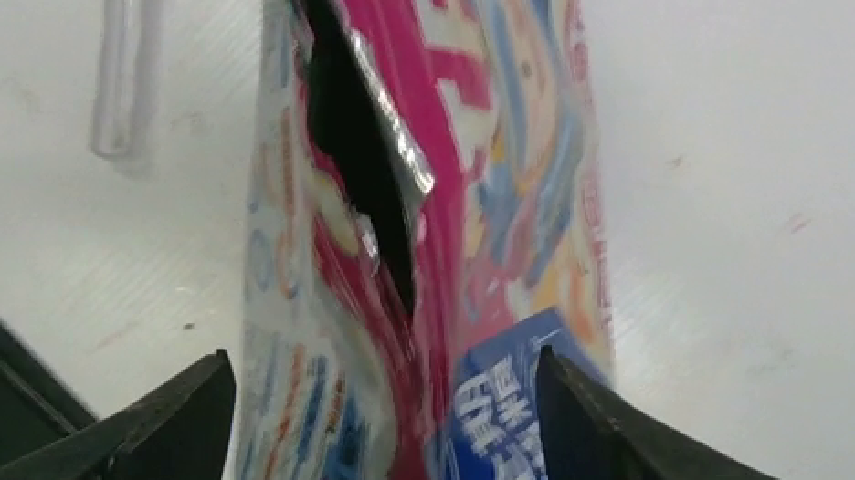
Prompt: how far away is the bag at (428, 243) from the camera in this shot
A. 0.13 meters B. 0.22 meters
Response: A. 0.13 meters

